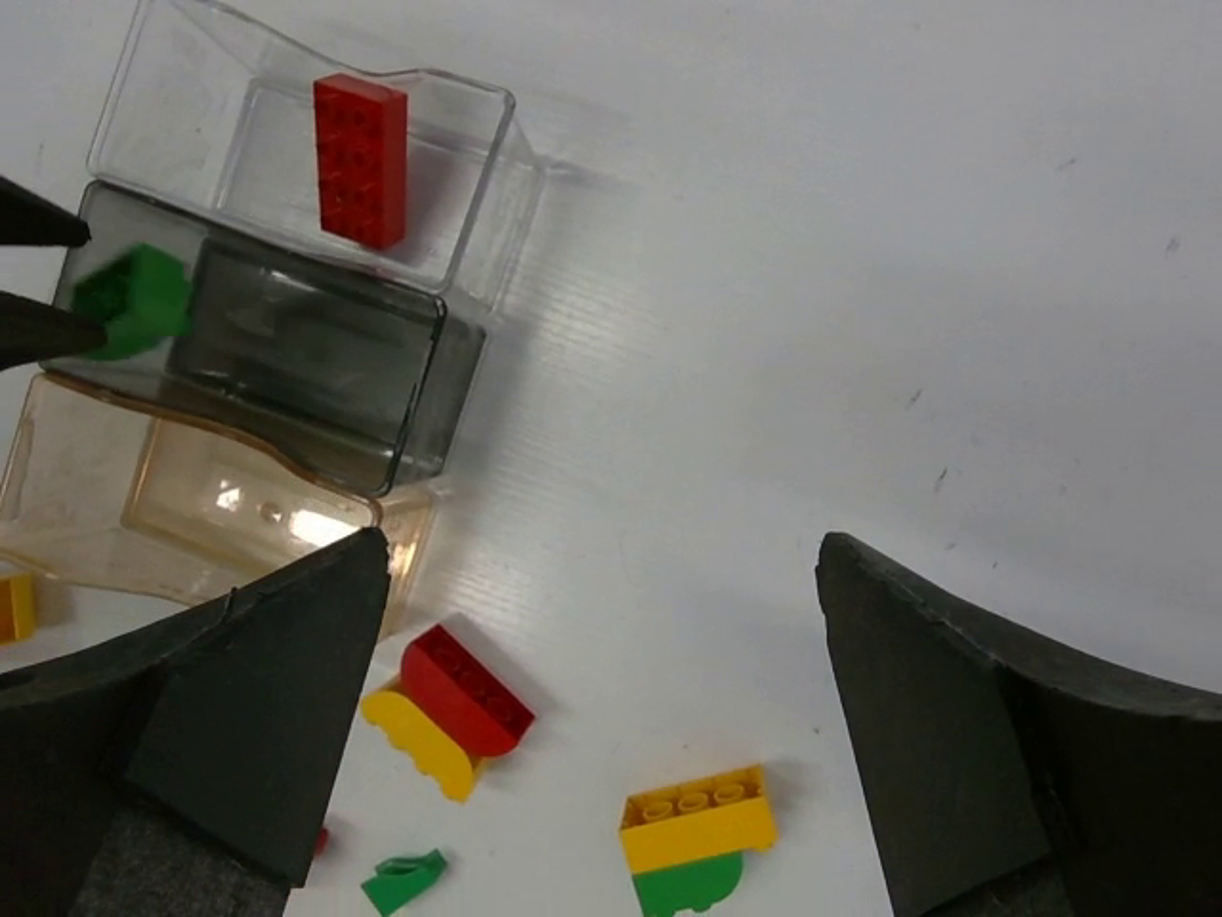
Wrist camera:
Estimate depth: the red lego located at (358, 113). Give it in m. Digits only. 0.297
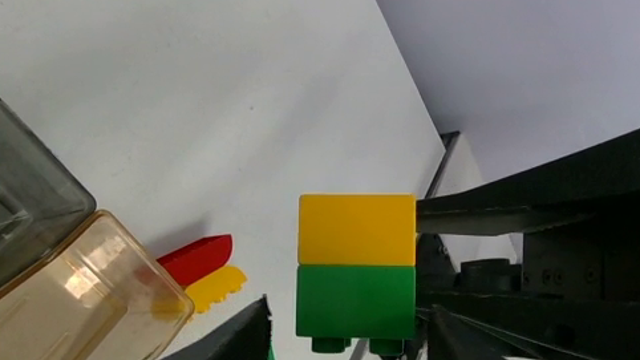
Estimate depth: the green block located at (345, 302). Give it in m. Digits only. 0.138
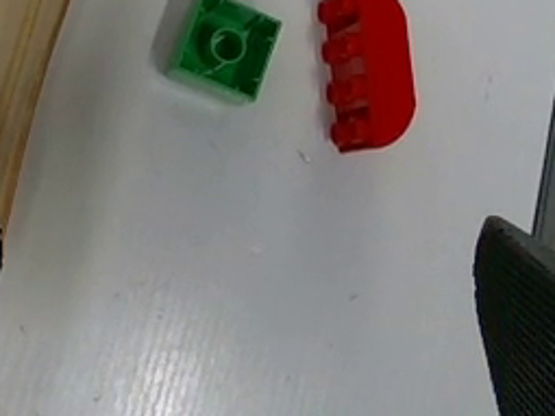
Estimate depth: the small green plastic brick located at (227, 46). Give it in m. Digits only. 0.310
